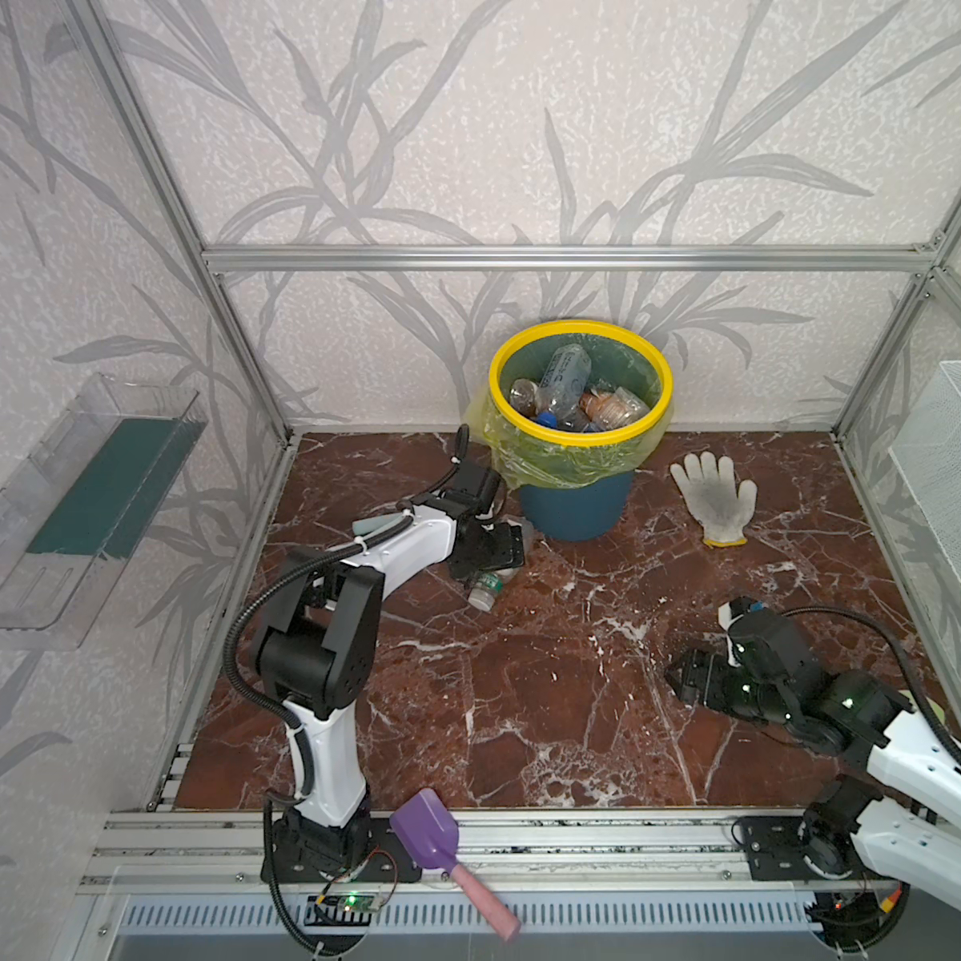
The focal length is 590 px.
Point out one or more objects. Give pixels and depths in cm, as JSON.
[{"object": "square clear bottle blue cap", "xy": [568, 370], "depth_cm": 93.7}, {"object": "brown coffee bottle", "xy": [612, 410], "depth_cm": 86.9}, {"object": "green circuit board with wires", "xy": [349, 900], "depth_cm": 72.0}, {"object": "teal bin with yellow rim", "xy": [577, 514], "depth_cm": 110.5}, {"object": "purple scoop with pink handle", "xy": [421, 822], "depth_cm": 76.2}, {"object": "yellow plastic bin liner", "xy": [522, 460], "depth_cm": 88.0}]
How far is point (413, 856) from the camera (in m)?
0.736
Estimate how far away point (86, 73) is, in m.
0.746
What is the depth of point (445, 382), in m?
1.198
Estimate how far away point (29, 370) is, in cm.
66.4
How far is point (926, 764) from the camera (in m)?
0.507
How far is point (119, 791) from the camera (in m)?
0.809
